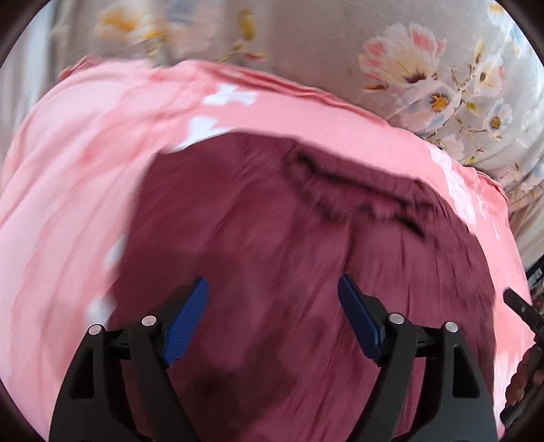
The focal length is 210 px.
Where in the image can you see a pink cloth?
[75,204]

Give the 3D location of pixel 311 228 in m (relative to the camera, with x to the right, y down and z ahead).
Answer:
(0.040, 0.008, 0.206)

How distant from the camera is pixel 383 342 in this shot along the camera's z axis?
0.207 ft

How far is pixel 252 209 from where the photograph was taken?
202 millimetres

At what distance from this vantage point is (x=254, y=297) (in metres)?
0.15

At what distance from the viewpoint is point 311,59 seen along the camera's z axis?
0.32 m

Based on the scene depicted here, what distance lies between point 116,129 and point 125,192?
10.5cm

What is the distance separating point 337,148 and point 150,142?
0.29 m

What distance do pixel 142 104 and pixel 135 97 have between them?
0.02m

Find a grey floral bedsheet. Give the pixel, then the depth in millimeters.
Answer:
[425,85], 300 millimeters

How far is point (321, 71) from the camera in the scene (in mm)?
342

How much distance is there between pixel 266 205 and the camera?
209 millimetres

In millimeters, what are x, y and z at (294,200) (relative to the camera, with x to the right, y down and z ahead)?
(25, -22, 223)

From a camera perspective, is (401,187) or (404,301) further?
(401,187)

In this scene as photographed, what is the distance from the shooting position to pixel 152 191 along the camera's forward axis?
0.18 meters

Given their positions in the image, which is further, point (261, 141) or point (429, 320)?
point (261, 141)

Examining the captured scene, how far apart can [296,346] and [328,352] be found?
0.03m

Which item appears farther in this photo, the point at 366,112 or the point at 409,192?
the point at 366,112

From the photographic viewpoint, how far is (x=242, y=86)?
1.206 ft
